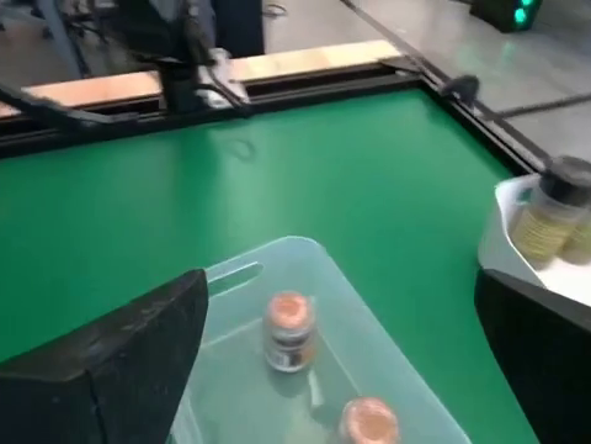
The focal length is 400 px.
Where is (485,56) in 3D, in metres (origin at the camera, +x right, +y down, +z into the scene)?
(1.342, -1.168, 2.760)

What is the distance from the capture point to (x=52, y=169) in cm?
49.7

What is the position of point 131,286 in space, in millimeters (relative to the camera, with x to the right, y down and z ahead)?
(-153, 60, 376)

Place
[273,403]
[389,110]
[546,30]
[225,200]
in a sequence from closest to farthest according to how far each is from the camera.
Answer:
[273,403] < [225,200] < [389,110] < [546,30]

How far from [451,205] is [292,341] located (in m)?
0.265

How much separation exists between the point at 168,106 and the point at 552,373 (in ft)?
1.830

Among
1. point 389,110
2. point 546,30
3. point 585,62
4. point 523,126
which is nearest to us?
point 389,110

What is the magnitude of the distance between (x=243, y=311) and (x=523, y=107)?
2468 mm

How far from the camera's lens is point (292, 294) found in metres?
0.295

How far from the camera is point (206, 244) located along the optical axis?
412 millimetres

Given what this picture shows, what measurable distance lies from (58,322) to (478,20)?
3754 mm

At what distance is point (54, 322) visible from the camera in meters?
0.350

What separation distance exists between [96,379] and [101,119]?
1.762 feet

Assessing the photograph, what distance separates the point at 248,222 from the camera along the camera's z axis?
17.03 inches

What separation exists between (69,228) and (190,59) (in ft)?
0.844

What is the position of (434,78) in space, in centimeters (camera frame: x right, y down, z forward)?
(21.9, -22.7, 62.2)

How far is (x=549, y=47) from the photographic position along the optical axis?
9.318 ft

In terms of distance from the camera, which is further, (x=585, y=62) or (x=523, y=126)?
(x=585, y=62)

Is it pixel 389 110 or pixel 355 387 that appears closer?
pixel 355 387

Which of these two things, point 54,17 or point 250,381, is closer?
point 250,381

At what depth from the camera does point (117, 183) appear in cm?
47.8

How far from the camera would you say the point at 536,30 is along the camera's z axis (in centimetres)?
306.9

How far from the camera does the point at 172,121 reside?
55.0cm
